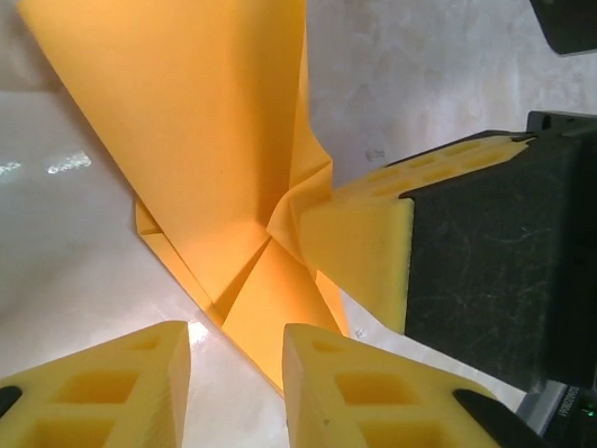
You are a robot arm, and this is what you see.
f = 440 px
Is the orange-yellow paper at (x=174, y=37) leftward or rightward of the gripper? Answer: Left
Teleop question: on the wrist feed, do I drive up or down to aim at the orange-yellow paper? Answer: Up
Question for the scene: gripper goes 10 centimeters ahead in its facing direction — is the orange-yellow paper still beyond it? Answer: No
